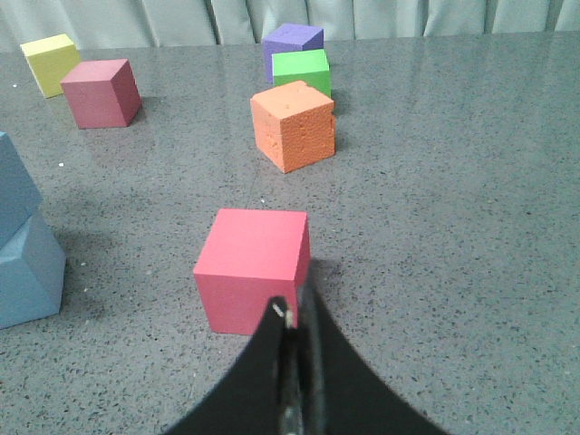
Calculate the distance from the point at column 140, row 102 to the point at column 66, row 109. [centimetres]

Roughly 10.1 cm.

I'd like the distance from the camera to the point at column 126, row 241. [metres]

Around 0.382 m.

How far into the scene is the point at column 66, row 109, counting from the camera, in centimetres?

Roughly 59.2 cm from the viewpoint.

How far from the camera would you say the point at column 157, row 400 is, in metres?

I'd say 0.271 m.

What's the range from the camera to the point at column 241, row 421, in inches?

Depth: 2.5 in.

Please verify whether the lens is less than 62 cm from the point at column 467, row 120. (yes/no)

Yes

